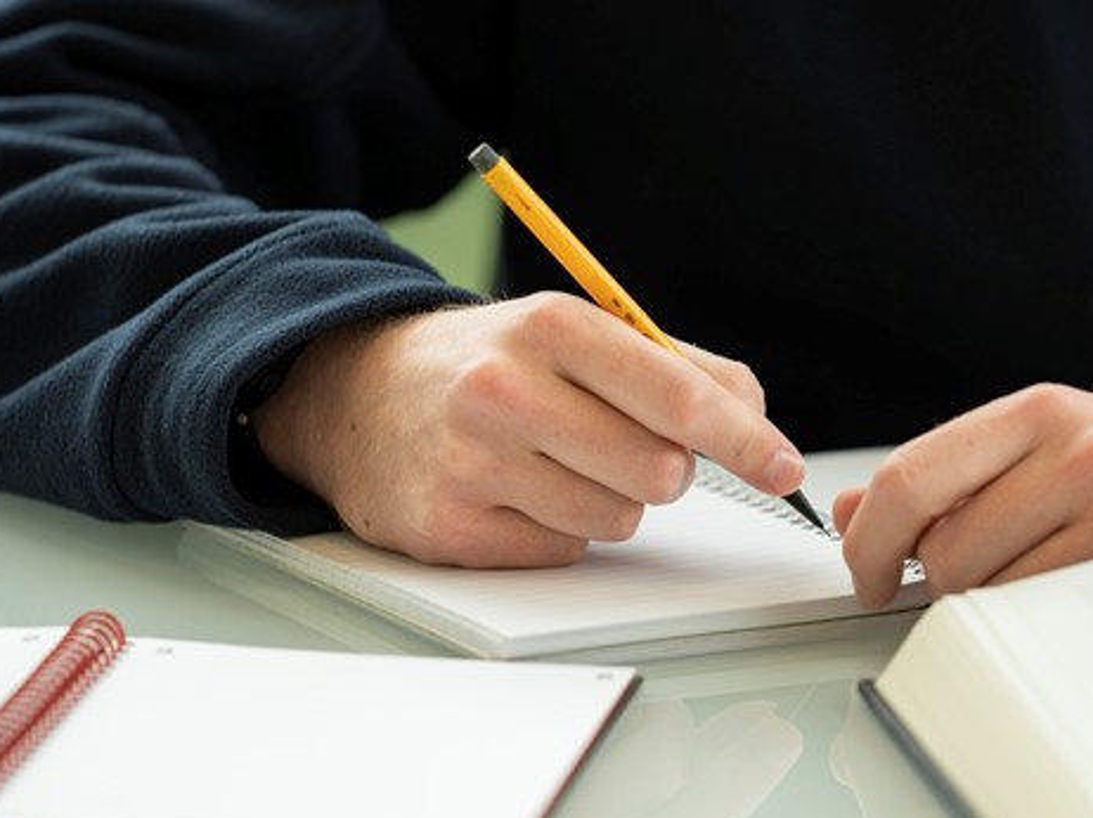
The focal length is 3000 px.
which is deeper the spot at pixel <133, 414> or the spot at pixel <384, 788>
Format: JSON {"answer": "spot at pixel <133, 414>"}
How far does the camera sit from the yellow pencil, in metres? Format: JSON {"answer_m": 0.870}
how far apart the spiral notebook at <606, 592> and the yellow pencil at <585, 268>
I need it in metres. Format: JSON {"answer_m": 0.102}
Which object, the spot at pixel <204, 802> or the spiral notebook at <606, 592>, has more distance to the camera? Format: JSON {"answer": "spiral notebook at <606, 592>"}
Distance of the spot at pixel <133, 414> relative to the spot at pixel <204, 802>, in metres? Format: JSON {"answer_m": 0.256}
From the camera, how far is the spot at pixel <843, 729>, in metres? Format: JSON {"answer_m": 0.758}
